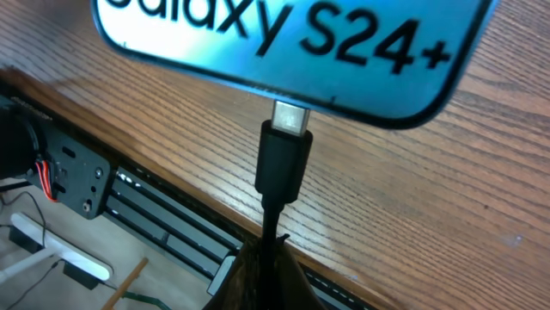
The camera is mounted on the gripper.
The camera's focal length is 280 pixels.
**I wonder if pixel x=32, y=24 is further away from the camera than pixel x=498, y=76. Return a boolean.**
true

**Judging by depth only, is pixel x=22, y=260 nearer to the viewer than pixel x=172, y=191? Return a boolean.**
false

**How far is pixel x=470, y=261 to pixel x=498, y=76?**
about 5.6 inches

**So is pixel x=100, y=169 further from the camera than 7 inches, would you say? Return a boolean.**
true

